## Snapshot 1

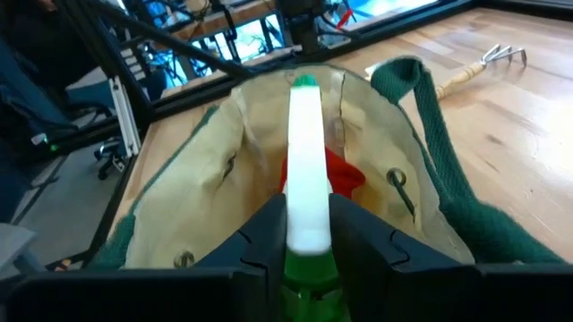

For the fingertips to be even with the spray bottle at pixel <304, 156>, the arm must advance 13 mm.
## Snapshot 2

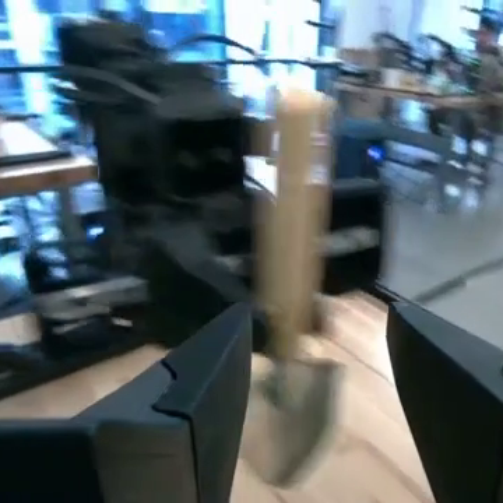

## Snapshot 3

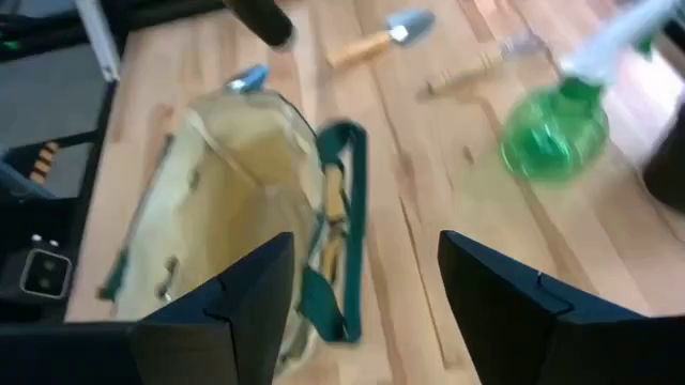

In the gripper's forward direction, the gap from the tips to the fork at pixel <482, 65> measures 362 mm.
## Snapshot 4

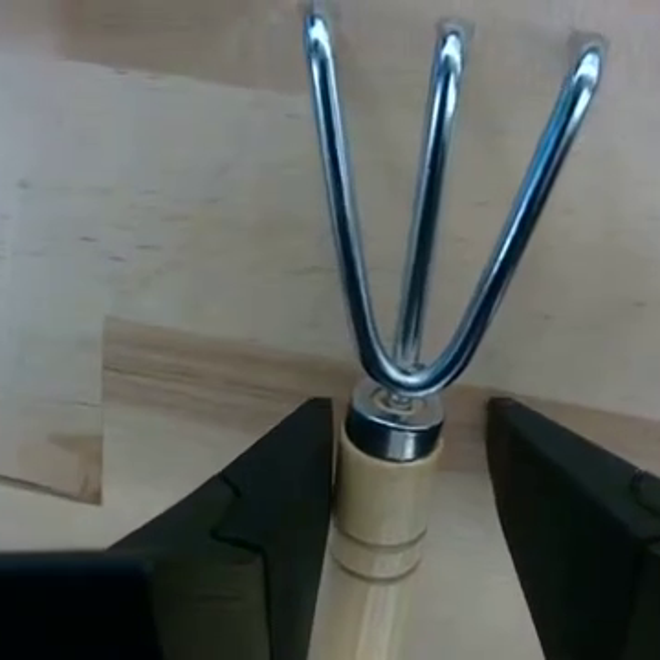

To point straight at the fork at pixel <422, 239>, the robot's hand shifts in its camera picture up.
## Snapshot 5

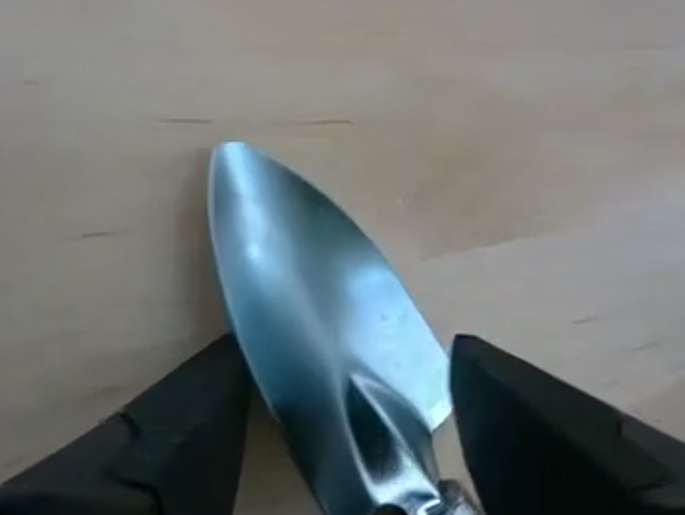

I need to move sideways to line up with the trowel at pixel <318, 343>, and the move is 6 mm to the left.
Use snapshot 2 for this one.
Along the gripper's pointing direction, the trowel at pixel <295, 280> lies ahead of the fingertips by 36 mm.
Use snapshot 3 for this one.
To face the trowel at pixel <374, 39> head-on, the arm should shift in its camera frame up.
